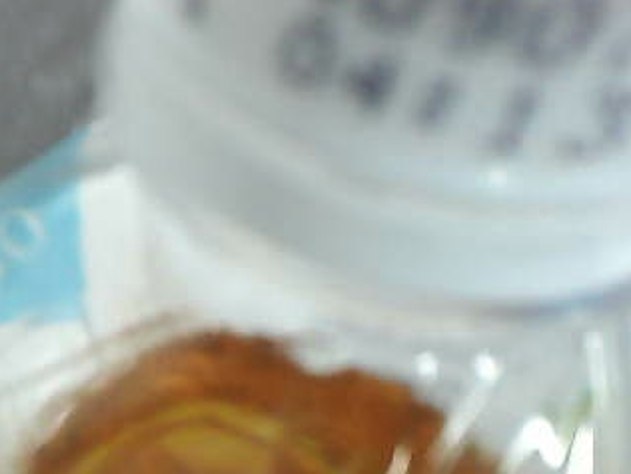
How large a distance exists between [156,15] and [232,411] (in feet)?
0.59

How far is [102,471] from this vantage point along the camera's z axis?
0.20 meters

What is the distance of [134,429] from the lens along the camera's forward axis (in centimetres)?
18.1

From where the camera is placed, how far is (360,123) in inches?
14.39

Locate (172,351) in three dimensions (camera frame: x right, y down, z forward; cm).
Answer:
(-3.9, 3.1, 24.3)

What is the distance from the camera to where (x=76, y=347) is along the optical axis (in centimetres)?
22.6

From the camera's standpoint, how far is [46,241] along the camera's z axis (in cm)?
26.6

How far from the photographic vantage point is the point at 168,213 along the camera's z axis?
1.002 ft

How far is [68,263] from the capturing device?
10.02 inches

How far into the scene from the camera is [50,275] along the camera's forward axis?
252mm

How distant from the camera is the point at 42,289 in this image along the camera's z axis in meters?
0.25

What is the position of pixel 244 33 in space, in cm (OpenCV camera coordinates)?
(-2.8, -7.8, 35.7)

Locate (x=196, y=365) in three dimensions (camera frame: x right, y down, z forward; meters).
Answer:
(-0.033, 0.035, 0.249)
